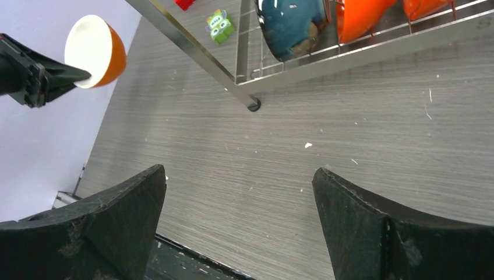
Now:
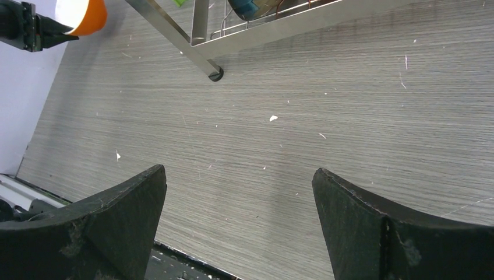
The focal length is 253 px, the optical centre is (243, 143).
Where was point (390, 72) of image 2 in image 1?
[415, 104]
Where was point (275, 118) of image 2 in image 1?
[310, 145]
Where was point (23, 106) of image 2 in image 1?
[79, 132]
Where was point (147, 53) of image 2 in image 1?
[190, 86]
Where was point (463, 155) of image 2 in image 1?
[490, 181]
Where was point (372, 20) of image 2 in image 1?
[397, 57]
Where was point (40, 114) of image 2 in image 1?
[94, 139]
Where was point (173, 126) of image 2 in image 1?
[216, 151]
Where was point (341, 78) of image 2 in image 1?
[370, 109]
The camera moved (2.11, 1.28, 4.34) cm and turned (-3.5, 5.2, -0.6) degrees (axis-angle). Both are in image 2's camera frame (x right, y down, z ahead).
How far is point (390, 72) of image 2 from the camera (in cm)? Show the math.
In image 1: (415, 104)
Lens distortion: small
Corrected for the turn = (415, 104) rotated by (3.5, -5.2, 0.6) degrees = (385, 92)
Parallax in y = 92 - 72 = 20 px
Pixels from centre = 92 - 143 = -51 px
Depth = (focal length * move down - pixels from centre * move ahead) / parallax = (253 * 1.28 - (-51) * 4.34) / 20 = (323.84 - (-221.34)) / 20 = 545.18 / 20 = 27.3 cm
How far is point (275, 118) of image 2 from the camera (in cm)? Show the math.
In image 1: (310, 145)
Lens distortion: small
Corrected for the turn = (310, 145) rotated by (3.5, -5.2, 0.6) degrees = (286, 130)
Parallax in y = 130 - 118 = 12 px
Pixels from centre = 130 - 143 = -13 px
Depth = (focal length * move down - pixels from centre * move ahead) / parallax = (253 * 1.28 - (-13) * 4.34) / 12 = (323.84 - (-56.42)) / 12 = 380.26 / 12 = 31.7 cm
